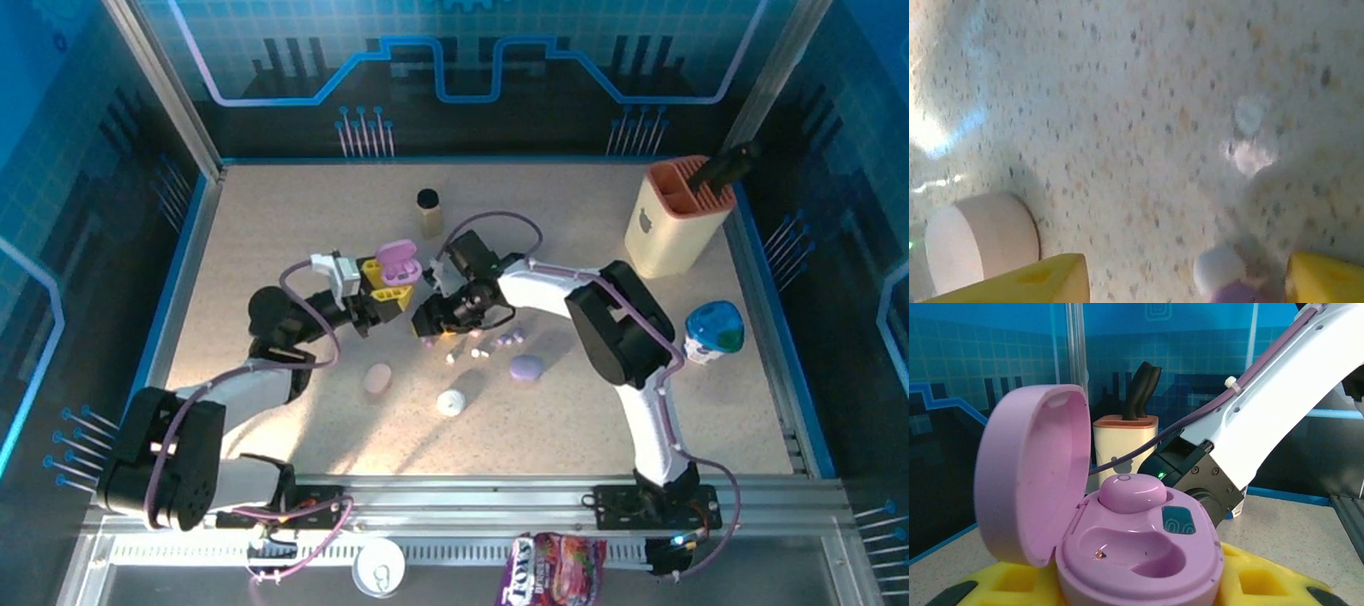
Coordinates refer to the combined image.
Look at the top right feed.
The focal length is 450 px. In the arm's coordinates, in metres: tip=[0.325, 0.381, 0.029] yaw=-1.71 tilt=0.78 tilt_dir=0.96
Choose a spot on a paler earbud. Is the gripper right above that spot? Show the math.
Paler earbud: pixel (1220, 270)
Where the gripper would land: (1215, 260)
Gap right in the picture ~ 0.002 m
Gap up in the picture ~ -0.002 m
Picture right, in the arm's axes = (cos(yaw), sin(yaw)) = (cos(-1.71), sin(-1.71)) = (-0.139, -0.990)
Picture up, in the arm's axes = (-sin(yaw), cos(yaw)) = (0.990, -0.139)
Move = gap right * picture right + gap up * picture up = 0.002 * (-0.139, -0.990) + (-0.002) * (0.990, -0.139) = (-0.002, -0.002) m
Goal = tip + move = (0.325, 0.381) + (-0.002, -0.002) = (0.323, 0.379) m
Length of the move = sqrt((-0.002)**2 + (-0.002)**2) = 0.003 m
Lined up (within 0.02 m)? 0.003 < 0.02, so yes
